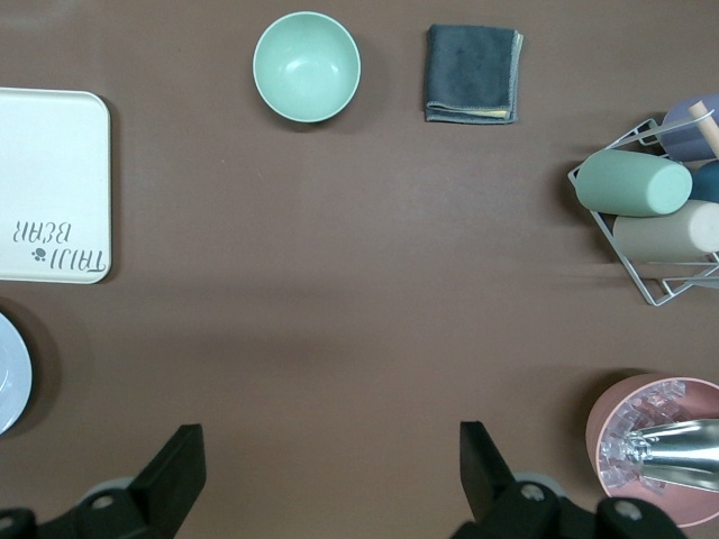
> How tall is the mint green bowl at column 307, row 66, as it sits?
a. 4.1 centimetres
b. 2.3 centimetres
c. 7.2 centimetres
a
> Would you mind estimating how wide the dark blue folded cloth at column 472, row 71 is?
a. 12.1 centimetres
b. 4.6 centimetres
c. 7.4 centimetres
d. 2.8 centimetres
a
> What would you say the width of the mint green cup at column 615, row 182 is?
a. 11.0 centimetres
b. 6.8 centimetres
b
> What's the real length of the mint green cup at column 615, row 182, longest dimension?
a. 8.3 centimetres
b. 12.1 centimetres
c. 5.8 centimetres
b
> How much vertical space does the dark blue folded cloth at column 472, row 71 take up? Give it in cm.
1.5 centimetres
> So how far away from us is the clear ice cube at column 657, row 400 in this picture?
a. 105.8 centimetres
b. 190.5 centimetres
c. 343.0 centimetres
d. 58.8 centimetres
d
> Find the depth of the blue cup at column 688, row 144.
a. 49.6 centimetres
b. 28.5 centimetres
a
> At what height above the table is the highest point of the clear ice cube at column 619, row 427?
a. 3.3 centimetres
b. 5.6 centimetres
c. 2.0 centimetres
b
